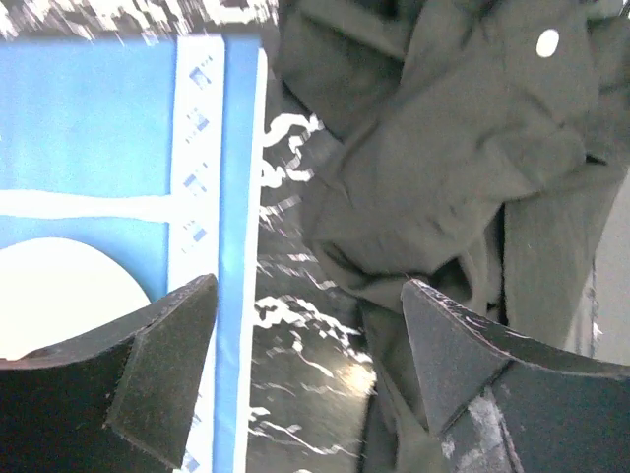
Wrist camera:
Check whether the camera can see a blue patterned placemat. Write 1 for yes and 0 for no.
1
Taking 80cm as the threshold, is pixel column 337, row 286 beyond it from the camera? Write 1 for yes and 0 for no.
0
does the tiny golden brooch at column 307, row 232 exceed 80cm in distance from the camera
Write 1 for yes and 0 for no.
I can't tell, because I don't see any tiny golden brooch.
